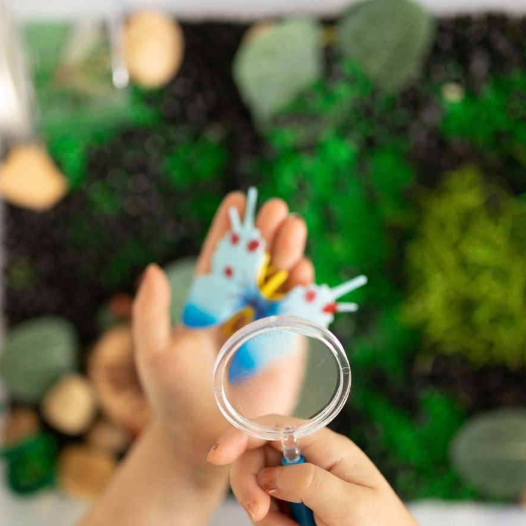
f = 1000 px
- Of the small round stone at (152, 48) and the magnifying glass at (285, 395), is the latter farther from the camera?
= no
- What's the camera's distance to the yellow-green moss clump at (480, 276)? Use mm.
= 536
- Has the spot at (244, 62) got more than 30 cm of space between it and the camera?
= yes
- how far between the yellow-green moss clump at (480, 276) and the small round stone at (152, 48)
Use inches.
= 8.6
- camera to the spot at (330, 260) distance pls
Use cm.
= 54.9
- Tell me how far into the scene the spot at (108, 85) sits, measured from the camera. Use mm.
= 555
